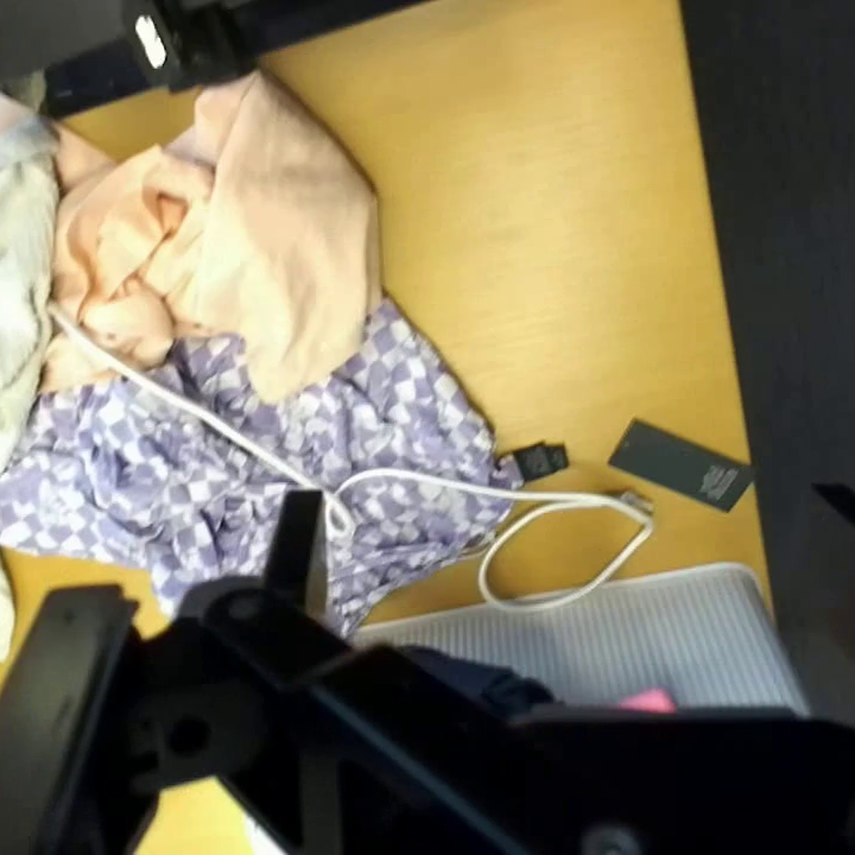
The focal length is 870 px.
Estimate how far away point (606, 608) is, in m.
0.634
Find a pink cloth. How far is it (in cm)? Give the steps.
Location: (217, 233)
Opposite edges: (54, 237), (378, 237)
Size in the image = 378 - 54 = 324 px
Real size: about 19.2 cm
Depth = focal length * real size / size in the image = 870 * 19.2 / 324 = 51.6 cm
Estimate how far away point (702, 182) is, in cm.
52.3
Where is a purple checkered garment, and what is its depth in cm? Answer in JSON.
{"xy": [128, 491], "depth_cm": 55.2}
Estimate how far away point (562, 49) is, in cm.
49.6
